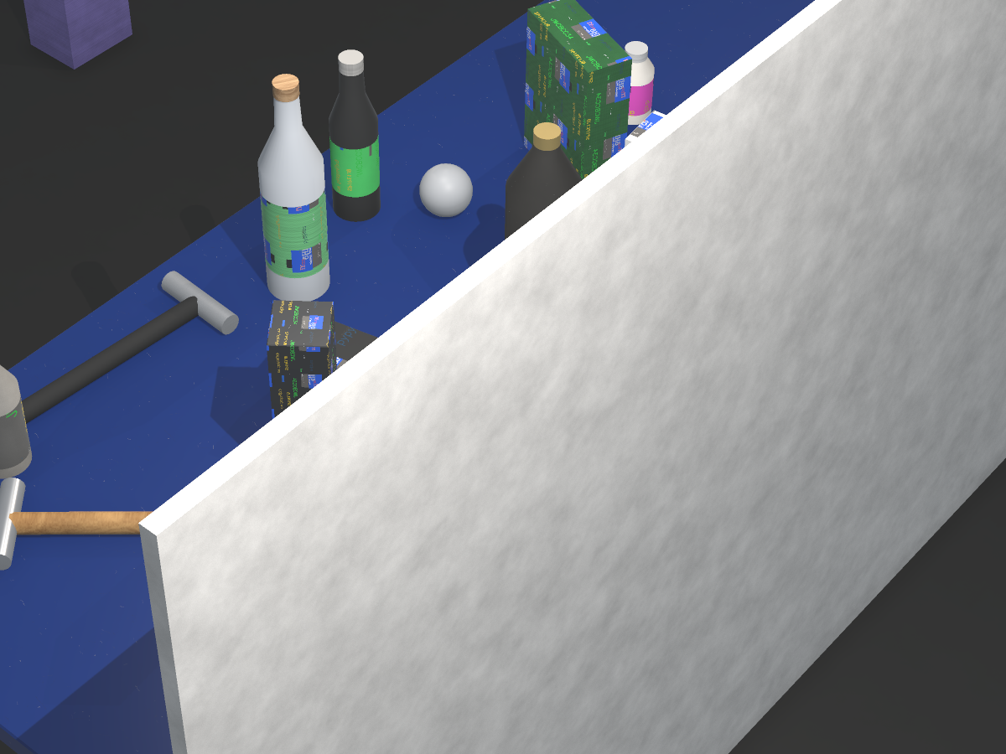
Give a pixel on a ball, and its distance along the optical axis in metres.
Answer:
(446, 190), 2.743 metres

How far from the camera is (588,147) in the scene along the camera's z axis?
8.977ft

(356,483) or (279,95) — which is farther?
(279,95)

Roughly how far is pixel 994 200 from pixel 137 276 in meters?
1.565

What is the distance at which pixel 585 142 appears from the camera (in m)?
2.728

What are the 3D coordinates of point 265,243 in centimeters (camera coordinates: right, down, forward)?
(-28.2, -15.9, 263.6)

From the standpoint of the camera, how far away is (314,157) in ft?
8.369

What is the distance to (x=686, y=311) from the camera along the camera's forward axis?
2.298 metres

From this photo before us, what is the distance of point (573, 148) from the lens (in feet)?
9.066

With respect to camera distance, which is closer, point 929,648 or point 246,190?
point 929,648

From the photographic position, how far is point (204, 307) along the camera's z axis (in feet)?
8.628

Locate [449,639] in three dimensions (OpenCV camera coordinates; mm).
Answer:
(-53, 263, 2221)

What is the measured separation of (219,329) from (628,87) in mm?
576

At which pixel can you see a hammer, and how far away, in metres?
(135,343), 2.586 metres

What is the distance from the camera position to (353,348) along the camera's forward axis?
8.206 feet

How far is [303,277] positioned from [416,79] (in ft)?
5.405

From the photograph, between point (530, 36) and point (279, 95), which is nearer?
point (279, 95)

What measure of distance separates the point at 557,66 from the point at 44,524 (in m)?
0.847

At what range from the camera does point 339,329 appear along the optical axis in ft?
8.279
